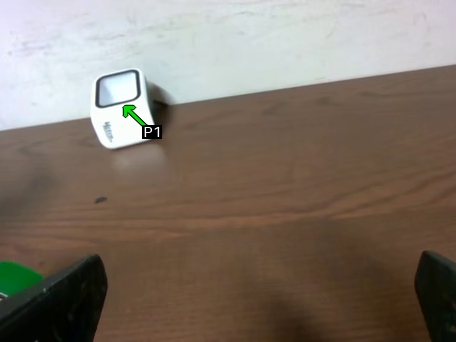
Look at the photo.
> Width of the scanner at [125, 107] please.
about 9.0 centimeters
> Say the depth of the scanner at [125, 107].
about 46.0 centimeters
